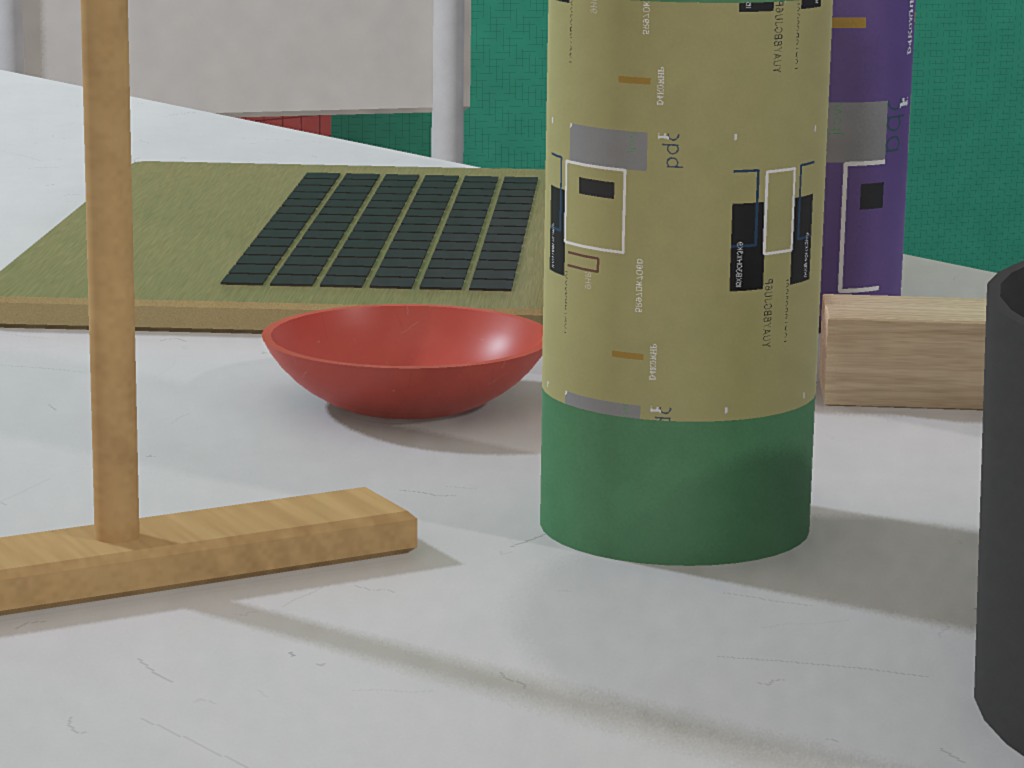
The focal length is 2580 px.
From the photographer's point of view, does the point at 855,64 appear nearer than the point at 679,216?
No

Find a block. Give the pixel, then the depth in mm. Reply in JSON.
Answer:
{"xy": [902, 351], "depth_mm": 855}

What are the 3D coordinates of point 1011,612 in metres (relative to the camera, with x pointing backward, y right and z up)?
(-0.561, 0.109, -0.050)

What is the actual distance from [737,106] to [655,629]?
0.14m

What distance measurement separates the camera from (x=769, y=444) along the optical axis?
69.0 cm

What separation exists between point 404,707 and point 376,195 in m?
0.61

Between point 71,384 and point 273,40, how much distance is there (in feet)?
4.46

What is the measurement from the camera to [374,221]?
1.11 m

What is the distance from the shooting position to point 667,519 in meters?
0.69

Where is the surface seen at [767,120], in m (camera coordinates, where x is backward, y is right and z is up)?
(-0.667, 0.066, 0.068)

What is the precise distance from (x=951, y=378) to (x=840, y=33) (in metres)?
0.15

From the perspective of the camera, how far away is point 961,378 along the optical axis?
856mm

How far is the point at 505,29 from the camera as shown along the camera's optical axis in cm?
408.6

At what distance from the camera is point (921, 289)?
1.05 meters

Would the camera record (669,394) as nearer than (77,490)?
Yes

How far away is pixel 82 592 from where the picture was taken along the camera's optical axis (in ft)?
2.14

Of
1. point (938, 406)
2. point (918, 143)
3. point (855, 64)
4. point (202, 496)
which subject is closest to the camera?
point (202, 496)

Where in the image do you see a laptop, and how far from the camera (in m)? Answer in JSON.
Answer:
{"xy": [297, 245], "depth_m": 1.056}

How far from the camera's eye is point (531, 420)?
2.748 ft
